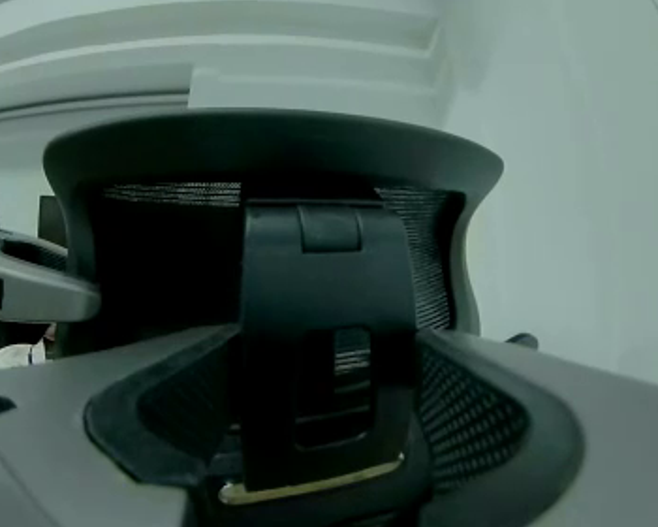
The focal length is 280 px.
Between pixel (555, 217) and pixel (205, 102), the greater distance from the camera belongs to pixel (205, 102).
Between pixel (96, 4) and pixel (85, 87), the greater distance from the camera belongs to pixel (85, 87).
The picture puts pixel (181, 53) at a depth of 34 in.
From the viewpoint of this photo, pixel (106, 40) is 31 in away.
Measured in 3D, the distance from pixel (254, 74) to pixel (555, 217) is 47 in.
Pixel (254, 74) is at a depth of 37 in.
